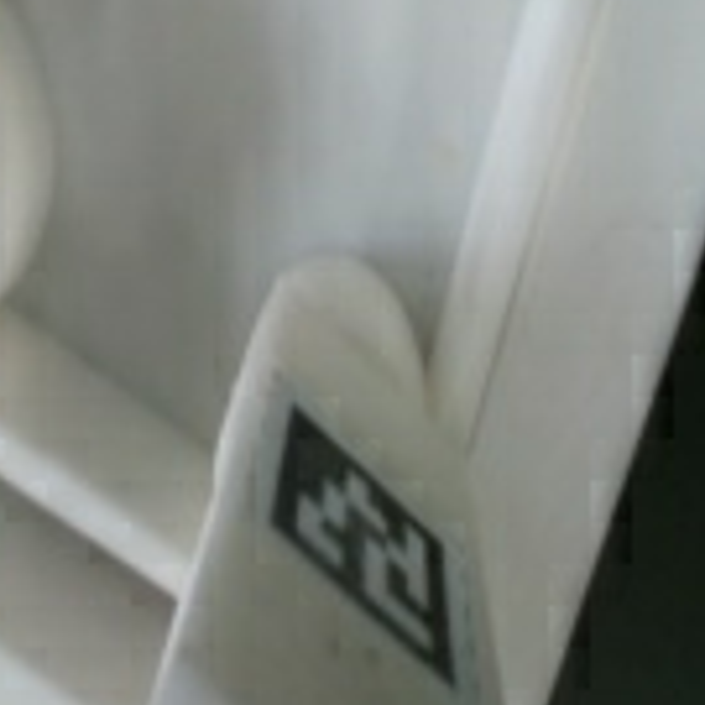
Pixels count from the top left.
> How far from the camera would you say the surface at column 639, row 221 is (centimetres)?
11.3 cm
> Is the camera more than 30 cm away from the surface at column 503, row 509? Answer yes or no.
no
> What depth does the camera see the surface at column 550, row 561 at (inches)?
4.8 in
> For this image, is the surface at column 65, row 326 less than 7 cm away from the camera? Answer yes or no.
no
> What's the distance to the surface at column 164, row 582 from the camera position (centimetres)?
12.6 cm
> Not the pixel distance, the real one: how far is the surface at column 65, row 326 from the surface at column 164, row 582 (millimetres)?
38 mm
